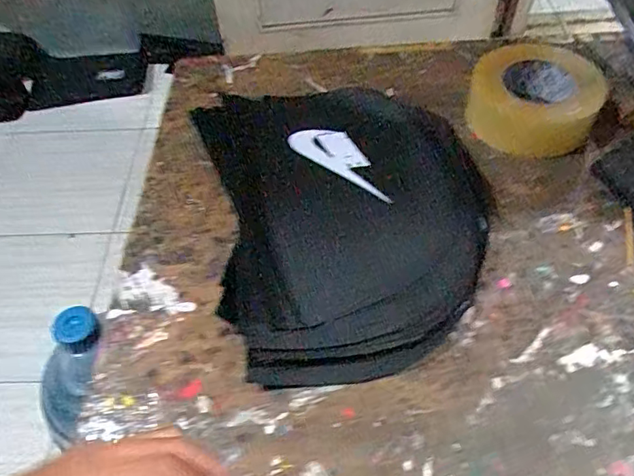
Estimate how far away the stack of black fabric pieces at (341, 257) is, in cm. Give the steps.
Edges: (223, 185), (487, 185)
Physical size ≈ 26.7 cm
Size in pixels = 487 − 223 = 264 px
Focal length ≈ 520 px
Distance from the camera = focal length × physical size ÷ size in pixels = 520 × 26.7 ÷ 264 = 52.6 cm
